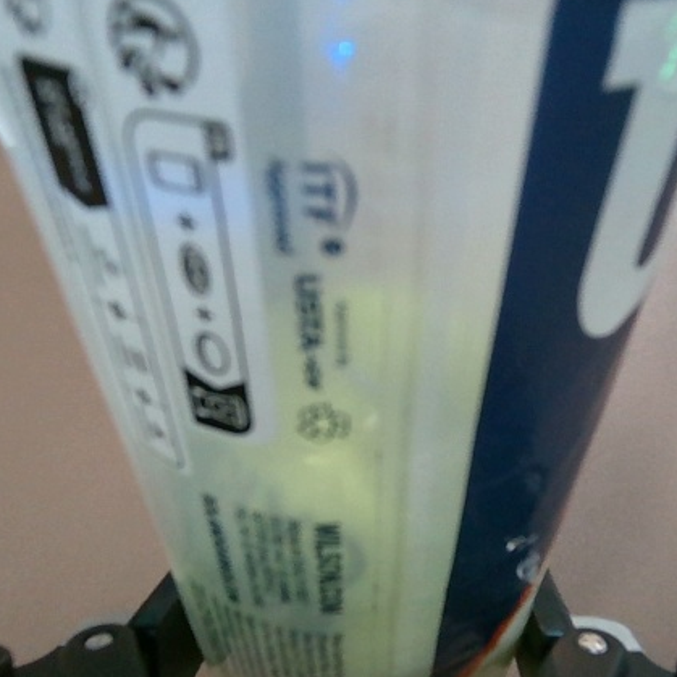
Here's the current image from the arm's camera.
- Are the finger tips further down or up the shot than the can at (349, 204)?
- The finger tips are further down in the shot.
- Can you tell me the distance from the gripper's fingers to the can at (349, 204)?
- 13.3 centimeters, roughly.
